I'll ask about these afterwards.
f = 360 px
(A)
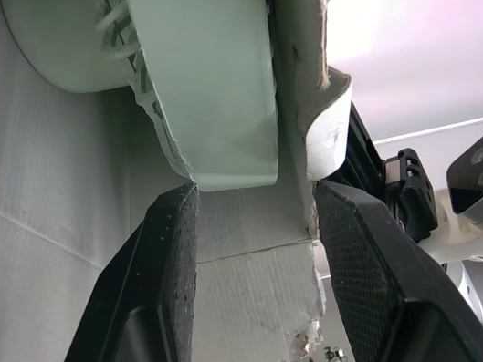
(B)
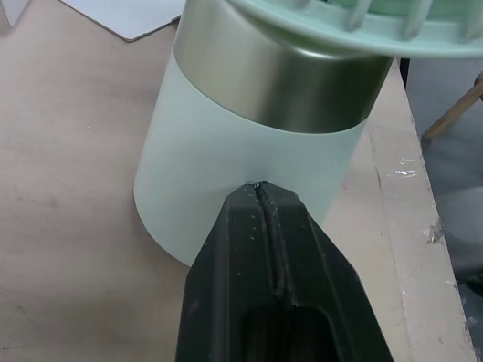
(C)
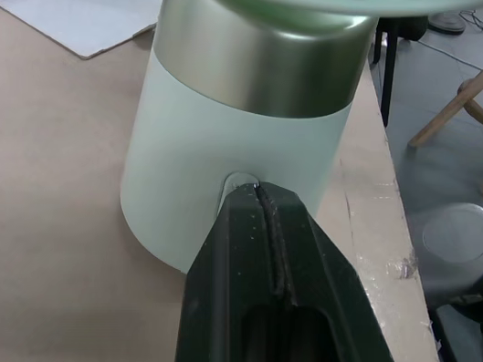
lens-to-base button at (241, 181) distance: 10.1 centimetres
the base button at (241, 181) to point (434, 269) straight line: 29.2 centimetres
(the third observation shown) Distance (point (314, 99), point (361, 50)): 1.8 centimetres
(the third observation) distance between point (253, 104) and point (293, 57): 1.5 centimetres
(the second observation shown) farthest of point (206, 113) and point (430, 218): point (430, 218)
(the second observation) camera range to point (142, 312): 12.4 centimetres
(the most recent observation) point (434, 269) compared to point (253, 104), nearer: point (253, 104)
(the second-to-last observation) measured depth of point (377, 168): 19.7 centimetres
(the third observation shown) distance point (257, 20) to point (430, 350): 13.8 centimetres
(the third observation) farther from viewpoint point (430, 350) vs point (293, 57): point (430, 350)
